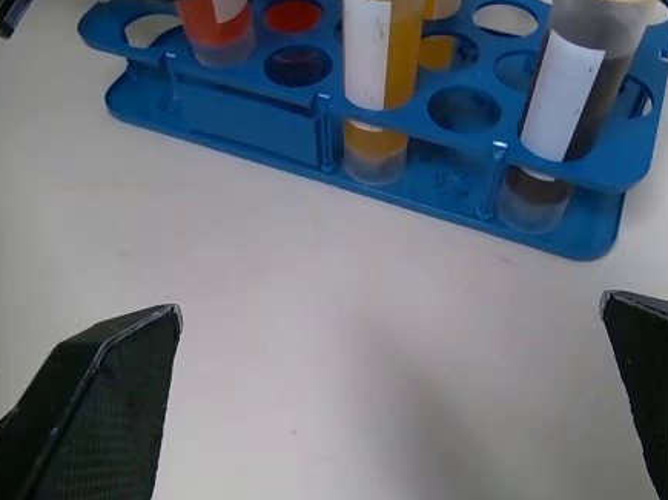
[request] Need depth of point (320, 45) from the camera. Measure in cm. No need to be exact. Just the number.
[reply] 26
[request] Distance of point (138, 290) relative to point (470, 55)? Measure in cm. No need to be exact. Just the number.
[reply] 17
[request] Could you check which is nearer to the camera, point (396, 433) or point (138, 290)?
[reply] point (396, 433)
[request] Camera distance of point (470, 55)? Measure in cm. No need to be exact. Just the number.
[reply] 26
[request] What's the camera depth reading for point (389, 217)? Measure in cm. No need to be exact. Just the number.
[reply] 26
